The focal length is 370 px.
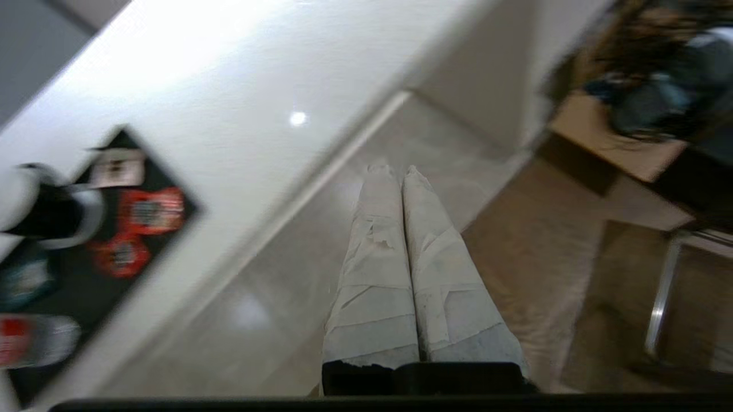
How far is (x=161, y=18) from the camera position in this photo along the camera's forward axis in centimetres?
66.7

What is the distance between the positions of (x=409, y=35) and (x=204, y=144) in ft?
1.085

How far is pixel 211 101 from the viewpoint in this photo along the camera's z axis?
22.17 inches

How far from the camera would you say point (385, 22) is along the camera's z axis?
514mm

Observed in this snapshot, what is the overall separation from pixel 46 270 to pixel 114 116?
0.870 feet

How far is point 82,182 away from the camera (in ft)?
1.912

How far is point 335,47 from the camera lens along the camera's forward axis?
52.5cm

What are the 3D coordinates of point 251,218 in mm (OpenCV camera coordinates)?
(-151, 16, 473)

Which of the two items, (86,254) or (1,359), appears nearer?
(1,359)

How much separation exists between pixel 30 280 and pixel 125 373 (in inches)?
8.89

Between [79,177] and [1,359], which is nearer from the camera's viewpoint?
[1,359]

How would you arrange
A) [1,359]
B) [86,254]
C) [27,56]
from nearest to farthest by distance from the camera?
1. [1,359]
2. [86,254]
3. [27,56]

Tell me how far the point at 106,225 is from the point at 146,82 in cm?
25.1

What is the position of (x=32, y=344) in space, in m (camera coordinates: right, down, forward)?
(-0.416, 0.171, 0.450)

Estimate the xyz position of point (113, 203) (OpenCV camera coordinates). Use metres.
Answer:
(-0.387, -0.004, 0.553)

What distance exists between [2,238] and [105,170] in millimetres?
214

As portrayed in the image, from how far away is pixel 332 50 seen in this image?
20.62 inches

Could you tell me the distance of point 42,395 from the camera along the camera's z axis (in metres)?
0.483

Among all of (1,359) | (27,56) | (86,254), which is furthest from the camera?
(27,56)

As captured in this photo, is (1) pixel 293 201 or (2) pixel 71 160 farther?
(2) pixel 71 160

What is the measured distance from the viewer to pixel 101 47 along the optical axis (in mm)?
696

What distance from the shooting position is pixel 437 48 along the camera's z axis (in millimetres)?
506

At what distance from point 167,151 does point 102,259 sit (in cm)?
18.1
